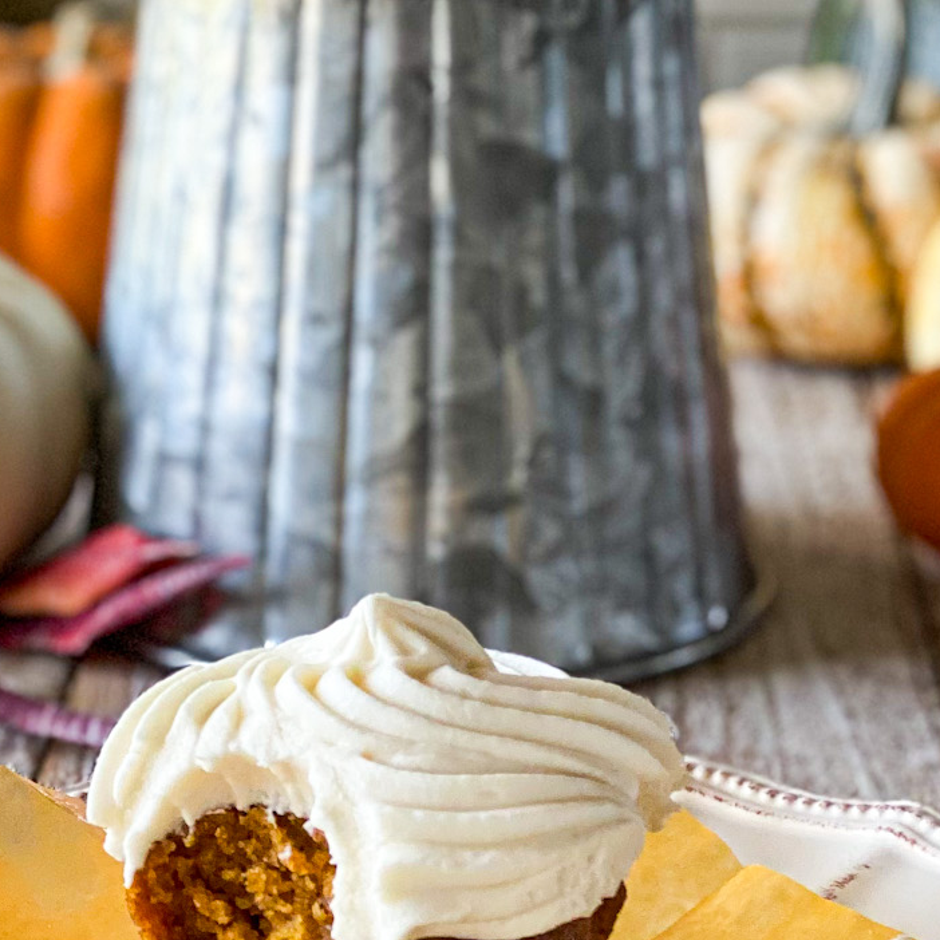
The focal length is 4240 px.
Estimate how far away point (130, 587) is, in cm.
76.4
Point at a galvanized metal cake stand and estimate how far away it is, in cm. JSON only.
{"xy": [427, 40], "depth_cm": 74.2}
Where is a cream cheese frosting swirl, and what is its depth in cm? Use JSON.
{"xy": [406, 775], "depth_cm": 52.5}
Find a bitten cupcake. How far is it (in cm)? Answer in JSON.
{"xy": [378, 873], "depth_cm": 51.9}
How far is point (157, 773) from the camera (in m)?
0.54
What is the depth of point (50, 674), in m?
0.77
